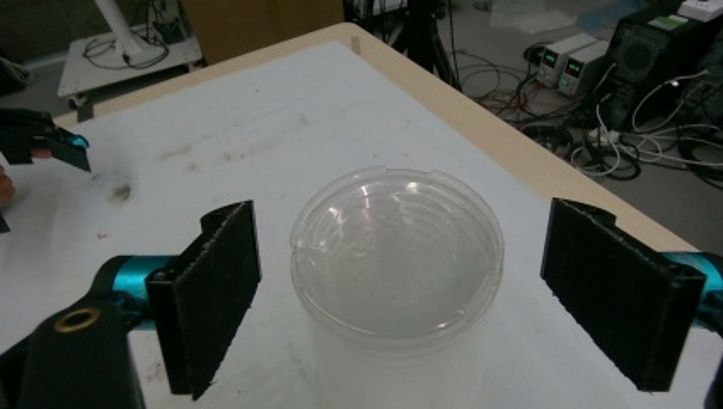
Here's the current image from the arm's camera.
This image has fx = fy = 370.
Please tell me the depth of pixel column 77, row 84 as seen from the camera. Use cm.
175 cm
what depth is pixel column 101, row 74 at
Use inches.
71 in
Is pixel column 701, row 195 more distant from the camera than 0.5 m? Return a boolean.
true
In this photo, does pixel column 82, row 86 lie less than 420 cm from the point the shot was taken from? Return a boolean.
true
